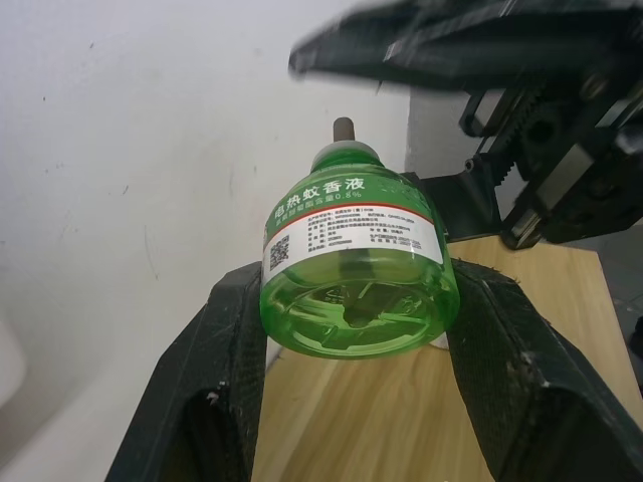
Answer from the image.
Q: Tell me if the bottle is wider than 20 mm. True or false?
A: True
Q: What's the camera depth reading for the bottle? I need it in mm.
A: Approx. 67 mm
